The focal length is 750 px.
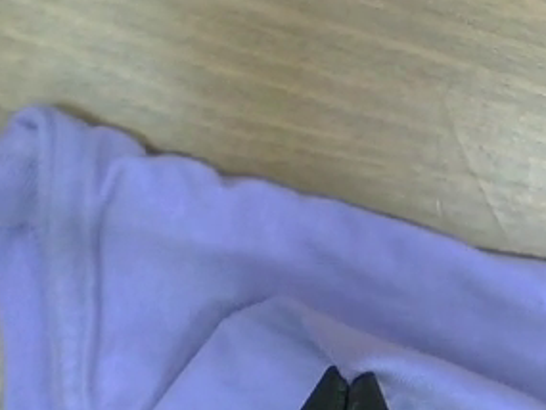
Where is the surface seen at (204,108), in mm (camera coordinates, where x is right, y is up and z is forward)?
(-17, 25, 203)

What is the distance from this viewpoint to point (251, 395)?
7.84 inches

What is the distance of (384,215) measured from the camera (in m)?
0.206

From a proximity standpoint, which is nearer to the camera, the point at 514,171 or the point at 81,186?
the point at 81,186

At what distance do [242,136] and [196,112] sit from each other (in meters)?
0.013

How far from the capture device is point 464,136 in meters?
0.207

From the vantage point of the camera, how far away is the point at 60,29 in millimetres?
198

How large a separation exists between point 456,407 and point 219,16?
4.73 inches

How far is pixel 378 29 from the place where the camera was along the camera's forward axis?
201 mm

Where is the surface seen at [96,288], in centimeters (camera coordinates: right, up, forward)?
(-4.6, -2.3, 20.6)

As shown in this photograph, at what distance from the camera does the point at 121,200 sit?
0.629 ft

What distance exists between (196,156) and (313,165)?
0.031 metres

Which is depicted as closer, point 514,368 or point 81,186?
point 81,186

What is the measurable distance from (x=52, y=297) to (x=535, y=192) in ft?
0.447

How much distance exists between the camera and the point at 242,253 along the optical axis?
204mm

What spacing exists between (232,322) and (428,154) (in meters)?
0.071

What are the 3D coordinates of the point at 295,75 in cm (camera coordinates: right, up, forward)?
(0.7, 3.3, 20.2)

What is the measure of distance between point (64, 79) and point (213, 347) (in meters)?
0.077

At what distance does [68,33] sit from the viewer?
0.198 m

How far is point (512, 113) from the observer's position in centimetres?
20.6

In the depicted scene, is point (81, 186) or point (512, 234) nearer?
point (81, 186)
